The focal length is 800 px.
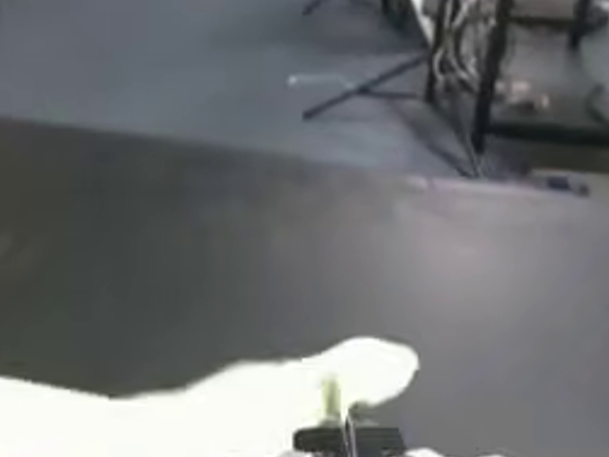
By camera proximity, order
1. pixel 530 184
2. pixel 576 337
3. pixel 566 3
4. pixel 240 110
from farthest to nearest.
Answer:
pixel 566 3 > pixel 240 110 > pixel 530 184 > pixel 576 337

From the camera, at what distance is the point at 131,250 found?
1.329 feet

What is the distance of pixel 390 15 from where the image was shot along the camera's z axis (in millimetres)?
3323

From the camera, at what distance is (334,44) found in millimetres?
3008

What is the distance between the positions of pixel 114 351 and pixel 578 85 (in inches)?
107.29

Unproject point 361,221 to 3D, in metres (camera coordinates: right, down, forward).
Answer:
(0.031, -0.004, 0.442)

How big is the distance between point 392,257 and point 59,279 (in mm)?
167

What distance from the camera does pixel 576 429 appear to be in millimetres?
322

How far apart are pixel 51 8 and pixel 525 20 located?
190.8 cm

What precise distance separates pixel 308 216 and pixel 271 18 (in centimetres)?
289.7

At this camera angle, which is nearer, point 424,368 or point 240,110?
point 424,368

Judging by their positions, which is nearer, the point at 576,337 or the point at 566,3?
the point at 576,337

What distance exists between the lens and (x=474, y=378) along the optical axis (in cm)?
34.3

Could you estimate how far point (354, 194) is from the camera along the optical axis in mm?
464

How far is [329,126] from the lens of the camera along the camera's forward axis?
7.840 ft

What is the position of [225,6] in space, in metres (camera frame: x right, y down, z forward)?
(-0.323, -0.912, 3.298)

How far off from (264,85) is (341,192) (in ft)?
7.28

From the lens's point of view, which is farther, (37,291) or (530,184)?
(530,184)

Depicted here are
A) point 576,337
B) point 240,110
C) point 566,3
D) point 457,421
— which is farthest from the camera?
point 566,3

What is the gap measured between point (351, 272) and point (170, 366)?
11.0cm

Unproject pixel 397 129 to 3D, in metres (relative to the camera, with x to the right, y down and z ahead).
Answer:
(0.278, -0.295, 2.393)

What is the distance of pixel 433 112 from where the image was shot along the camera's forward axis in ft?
8.21

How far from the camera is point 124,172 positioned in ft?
1.54
